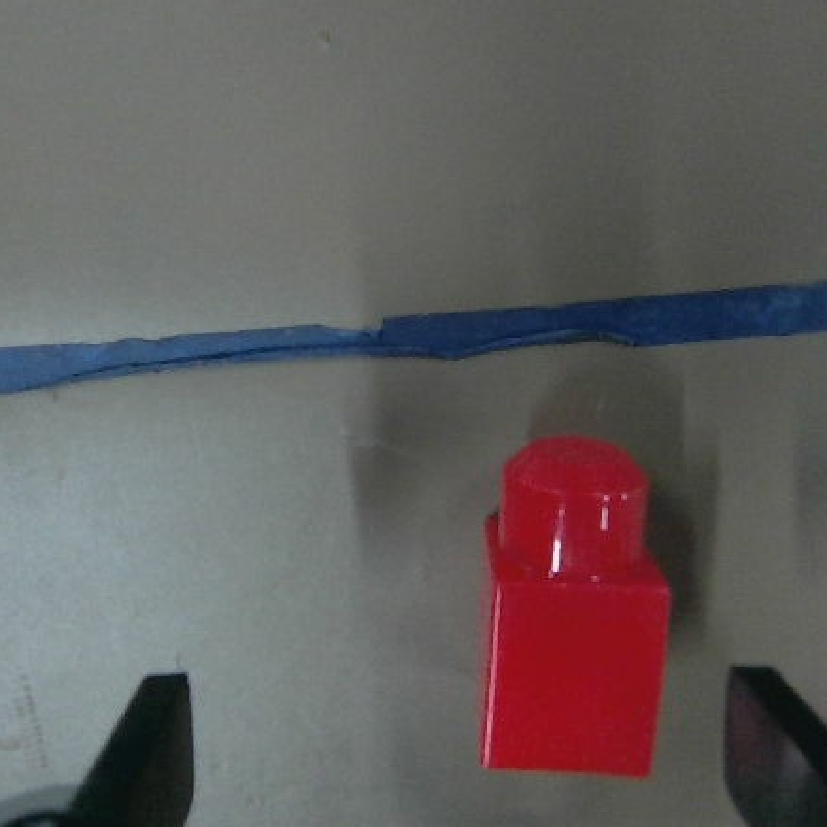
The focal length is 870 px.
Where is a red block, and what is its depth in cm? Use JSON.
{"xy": [580, 595], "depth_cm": 15.0}
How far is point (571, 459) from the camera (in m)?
0.16
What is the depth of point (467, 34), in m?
0.16
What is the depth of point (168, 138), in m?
0.17
